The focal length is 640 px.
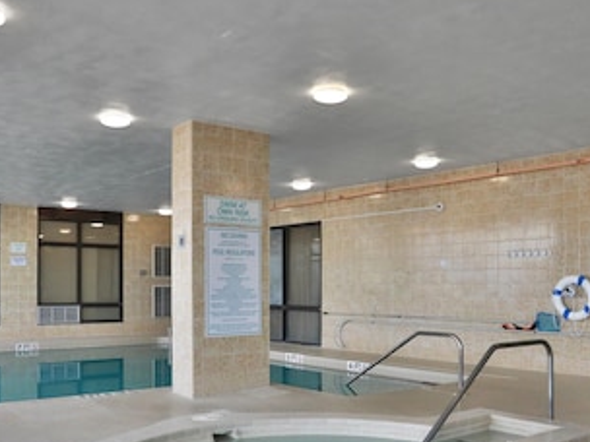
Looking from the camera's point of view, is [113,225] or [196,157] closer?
[196,157]

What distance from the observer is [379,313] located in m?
10.1

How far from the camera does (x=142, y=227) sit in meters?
14.3

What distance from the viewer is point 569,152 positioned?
7.75m

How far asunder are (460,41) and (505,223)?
4570 millimetres

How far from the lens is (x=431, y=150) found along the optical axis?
765 cm

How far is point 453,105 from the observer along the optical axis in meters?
5.80

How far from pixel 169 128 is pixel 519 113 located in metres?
3.33

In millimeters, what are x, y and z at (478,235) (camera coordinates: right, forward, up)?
(2451, 8748, -218)

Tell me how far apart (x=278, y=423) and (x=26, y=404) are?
2.34m

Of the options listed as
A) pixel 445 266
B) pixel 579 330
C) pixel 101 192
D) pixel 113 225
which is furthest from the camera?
pixel 113 225

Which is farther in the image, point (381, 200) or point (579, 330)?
point (381, 200)

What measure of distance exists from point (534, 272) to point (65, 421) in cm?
583

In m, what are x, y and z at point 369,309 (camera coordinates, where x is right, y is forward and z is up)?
(1.19, 10.31, -1.44)

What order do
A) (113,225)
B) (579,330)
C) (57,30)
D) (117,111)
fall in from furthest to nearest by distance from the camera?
1. (113,225)
2. (579,330)
3. (117,111)
4. (57,30)

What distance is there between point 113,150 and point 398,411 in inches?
179

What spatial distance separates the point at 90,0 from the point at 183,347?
3275 mm

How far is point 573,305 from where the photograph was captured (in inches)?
299

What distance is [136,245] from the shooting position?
1412 centimetres

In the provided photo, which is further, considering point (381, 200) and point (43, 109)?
point (381, 200)

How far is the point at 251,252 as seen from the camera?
20.5 feet

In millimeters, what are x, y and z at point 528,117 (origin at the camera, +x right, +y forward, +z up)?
(2167, 6188, 945)

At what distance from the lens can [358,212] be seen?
34.8 feet
